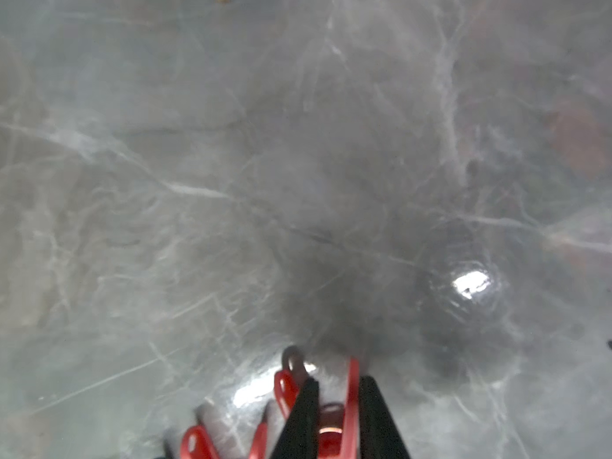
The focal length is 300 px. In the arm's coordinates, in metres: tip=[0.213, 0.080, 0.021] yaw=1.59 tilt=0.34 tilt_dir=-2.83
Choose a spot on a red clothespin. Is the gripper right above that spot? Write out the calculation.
Red clothespin: pixel (344, 435)
Spot straight below the gripper: (331, 393)
Gap right in the picture ≈ 0.004 m
Gap up in the picture ≈ -0.020 m
Picture right, in the arm's axes = (cos(yaw), sin(yaw)) = (cos(1.59), sin(1.59)) = (-0.019, 1.000)
Picture up, in the arm's axes = (-sin(yaw), cos(yaw)) = (-1.000, -0.019)
Move = gap right × picture right + gap up × picture up = 0.004 × (-0.019, 1.000) + (-0.020) × (-1.000, -0.019) = (0.020, 0.004) m
Goal = tip + move = (0.213, 0.080) + (0.020, 0.004) = (0.233, 0.084) m
Length of the move = √(0.020² + 0.004²) = 0.02040 m
Lined up (within 0.02 m)? 0.02040 ≥ 0.02, so no
